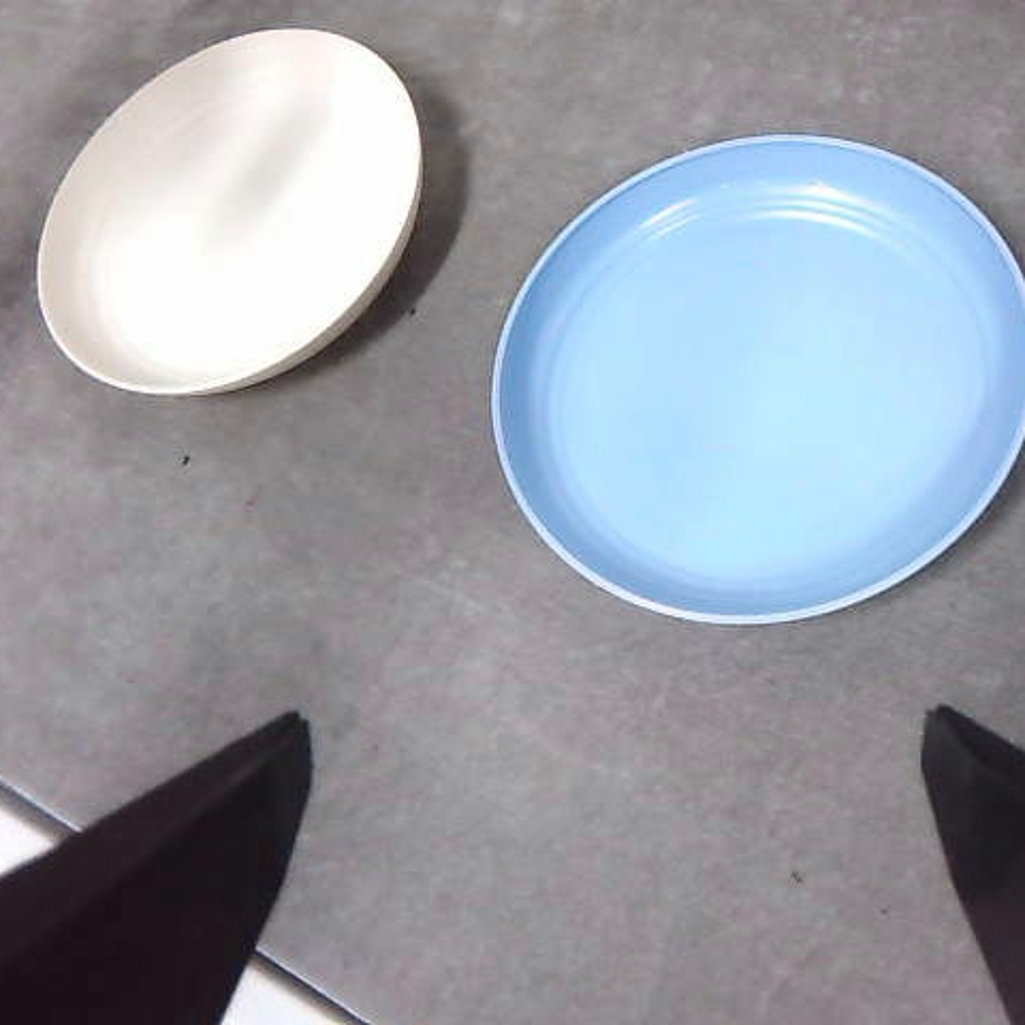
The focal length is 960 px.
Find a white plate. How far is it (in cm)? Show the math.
Position in the image: (227, 203)
Edge pixels: (65, 352), (402, 82)
Apparent span = sqrt((402 - 65)**2 + (352 - 82)**2) = 432 px
Physical span ~ 19.7 cm
Depth = focal length * physical span / apparent span = 960 * 19.7 / 432 = 43.8 cm
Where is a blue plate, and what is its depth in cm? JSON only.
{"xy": [771, 374], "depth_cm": 37.7}
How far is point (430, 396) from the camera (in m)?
0.417
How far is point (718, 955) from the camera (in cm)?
31.3
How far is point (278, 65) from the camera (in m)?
0.486
